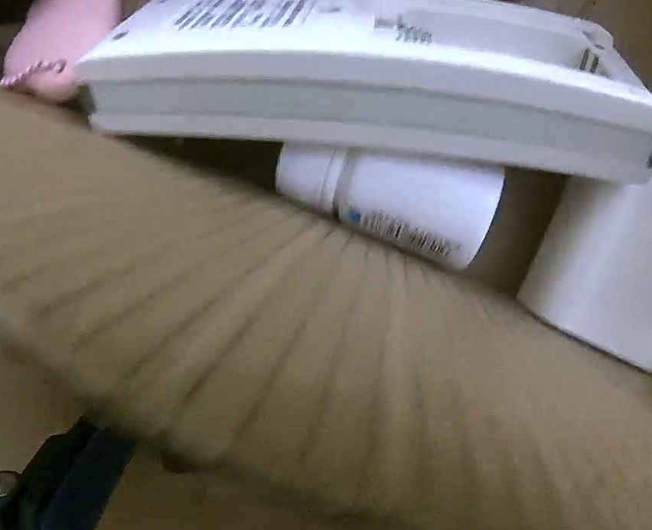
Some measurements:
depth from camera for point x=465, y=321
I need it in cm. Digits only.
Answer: 7.0
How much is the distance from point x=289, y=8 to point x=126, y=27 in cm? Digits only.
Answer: 3.4
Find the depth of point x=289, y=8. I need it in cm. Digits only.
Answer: 8.1
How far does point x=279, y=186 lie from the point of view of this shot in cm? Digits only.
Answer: 9.4
